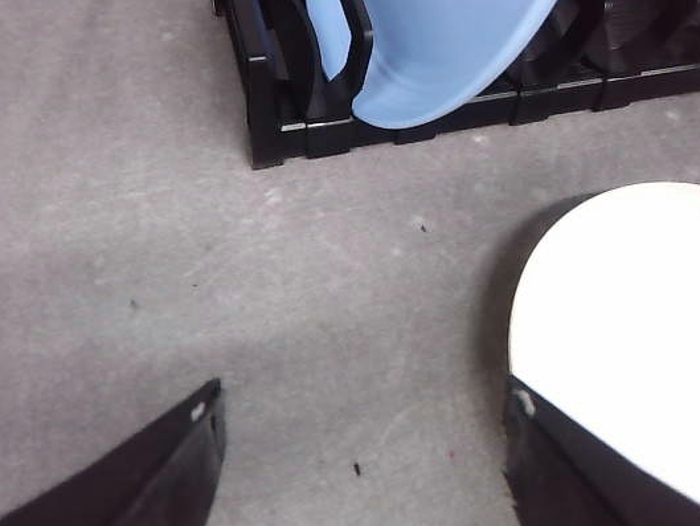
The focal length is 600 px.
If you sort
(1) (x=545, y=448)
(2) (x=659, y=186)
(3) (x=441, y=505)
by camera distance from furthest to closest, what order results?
(2) (x=659, y=186), (3) (x=441, y=505), (1) (x=545, y=448)

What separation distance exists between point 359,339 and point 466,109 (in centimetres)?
14.3

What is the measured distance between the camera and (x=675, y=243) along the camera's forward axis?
1.062 feet

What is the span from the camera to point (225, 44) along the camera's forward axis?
0.350m

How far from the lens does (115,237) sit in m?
0.293

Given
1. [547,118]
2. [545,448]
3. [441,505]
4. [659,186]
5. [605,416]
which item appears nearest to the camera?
[545,448]

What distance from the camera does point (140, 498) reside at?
0.278 feet

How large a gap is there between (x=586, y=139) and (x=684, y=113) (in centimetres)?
7.3

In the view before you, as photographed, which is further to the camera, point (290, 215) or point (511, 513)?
point (290, 215)

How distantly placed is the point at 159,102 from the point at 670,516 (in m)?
0.312

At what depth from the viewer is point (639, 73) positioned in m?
0.345

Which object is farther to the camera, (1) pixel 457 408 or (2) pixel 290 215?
(2) pixel 290 215

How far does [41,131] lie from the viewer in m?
0.311

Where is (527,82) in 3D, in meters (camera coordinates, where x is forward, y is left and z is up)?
(0.332, -0.099, 0.100)

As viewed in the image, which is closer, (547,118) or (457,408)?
(457,408)

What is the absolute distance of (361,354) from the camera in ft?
0.933

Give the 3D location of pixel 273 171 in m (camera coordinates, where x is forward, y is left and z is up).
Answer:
(0.319, 0.041, 0.049)

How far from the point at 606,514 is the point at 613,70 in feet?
1.054

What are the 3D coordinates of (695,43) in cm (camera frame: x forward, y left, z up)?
(37.0, -21.6, 13.7)

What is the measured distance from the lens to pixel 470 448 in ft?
0.896

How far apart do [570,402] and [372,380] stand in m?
0.094

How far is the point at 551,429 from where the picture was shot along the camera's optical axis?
10.2 cm

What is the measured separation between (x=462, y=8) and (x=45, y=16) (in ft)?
0.770
